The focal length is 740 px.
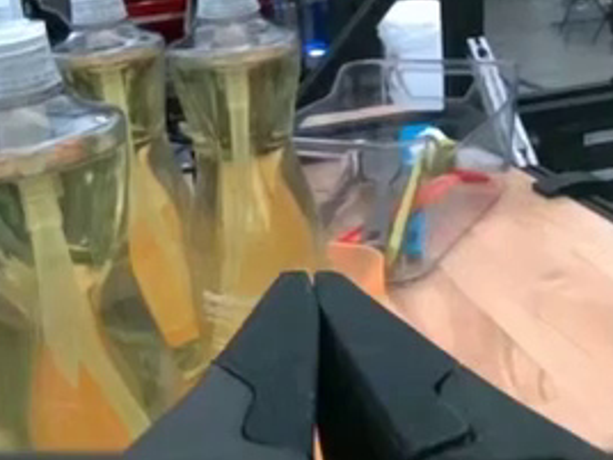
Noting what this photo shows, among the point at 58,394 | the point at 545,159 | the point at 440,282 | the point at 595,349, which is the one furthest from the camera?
the point at 545,159

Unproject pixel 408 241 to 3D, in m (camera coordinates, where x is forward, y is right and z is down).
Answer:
(0.552, 0.073, 0.008)

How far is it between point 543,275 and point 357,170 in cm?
21.6

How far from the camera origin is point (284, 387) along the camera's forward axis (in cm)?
7.2

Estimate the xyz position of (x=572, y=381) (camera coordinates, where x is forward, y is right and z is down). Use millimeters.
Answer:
(414, 142, 80)

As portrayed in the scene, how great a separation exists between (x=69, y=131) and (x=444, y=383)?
172 mm

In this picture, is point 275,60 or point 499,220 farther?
point 499,220

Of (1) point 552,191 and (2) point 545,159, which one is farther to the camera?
(2) point 545,159

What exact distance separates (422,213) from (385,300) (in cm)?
11.0

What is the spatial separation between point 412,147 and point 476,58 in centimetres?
18.9

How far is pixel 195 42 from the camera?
335mm

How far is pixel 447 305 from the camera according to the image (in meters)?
0.497

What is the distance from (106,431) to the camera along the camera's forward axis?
0.836ft

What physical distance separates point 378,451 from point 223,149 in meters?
0.283

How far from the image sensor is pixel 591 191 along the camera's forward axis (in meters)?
0.652

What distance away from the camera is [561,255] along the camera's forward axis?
1.796ft

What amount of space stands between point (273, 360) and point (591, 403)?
1.174 ft

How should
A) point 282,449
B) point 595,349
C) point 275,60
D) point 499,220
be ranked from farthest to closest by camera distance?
point 499,220, point 595,349, point 275,60, point 282,449

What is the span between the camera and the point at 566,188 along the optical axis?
0.650 m

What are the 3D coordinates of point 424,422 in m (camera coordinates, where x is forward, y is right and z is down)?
(0.066, 0.010, 0.017)

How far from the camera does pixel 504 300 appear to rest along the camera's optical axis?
1.624 feet

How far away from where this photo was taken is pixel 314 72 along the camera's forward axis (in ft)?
2.540

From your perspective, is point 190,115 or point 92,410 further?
point 190,115
